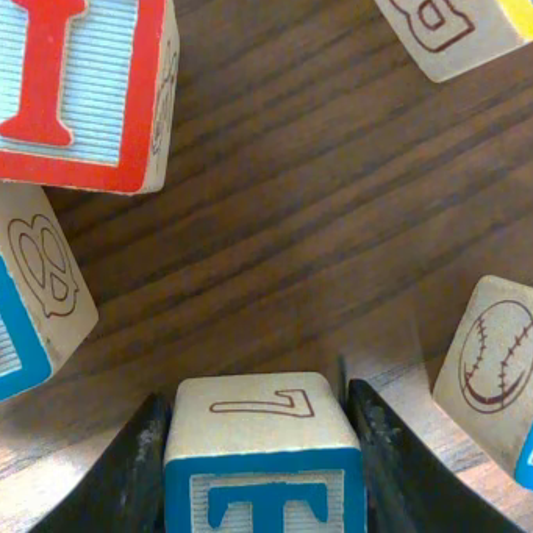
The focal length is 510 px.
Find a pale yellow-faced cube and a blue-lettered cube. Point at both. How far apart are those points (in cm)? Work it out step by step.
Pale yellow-faced cube: pixel (463, 14), depth ≈ 7.7 cm
Blue-lettered cube: pixel (261, 460), depth ≈ 7.3 cm
Offset in the image plane ≈ 7.3 cm
Depth offset = 7.7 - 7.3 = 0.4 cm
Distance = √(offset in the image plane² + depth offset²) = √(7.3² + 0.4²) = 7.3 cm
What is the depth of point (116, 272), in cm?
10.1
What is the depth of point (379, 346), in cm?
10.7
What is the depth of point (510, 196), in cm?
10.6
